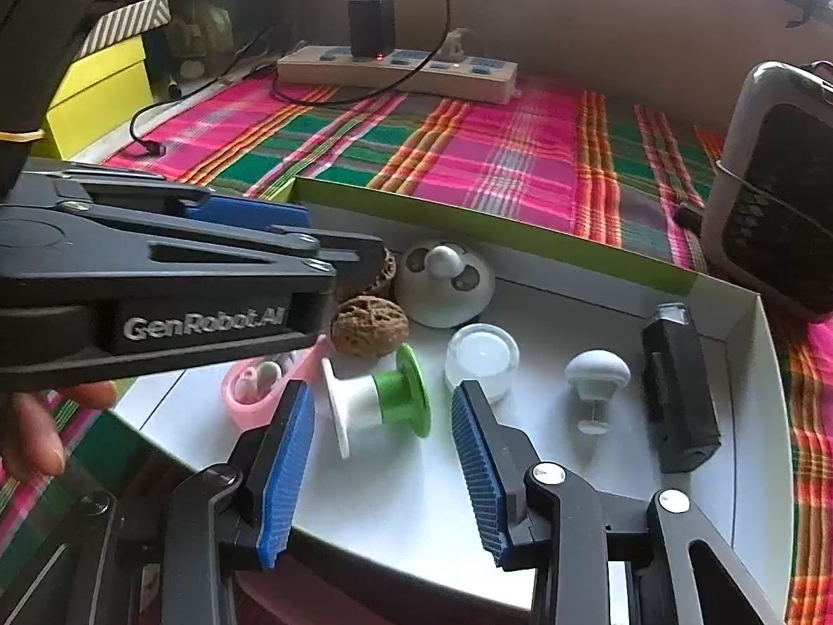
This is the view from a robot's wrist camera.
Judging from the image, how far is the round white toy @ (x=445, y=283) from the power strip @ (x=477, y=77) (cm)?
27.2 cm
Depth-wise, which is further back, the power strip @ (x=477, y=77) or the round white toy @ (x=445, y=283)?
the power strip
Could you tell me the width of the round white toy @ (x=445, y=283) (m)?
0.042 m
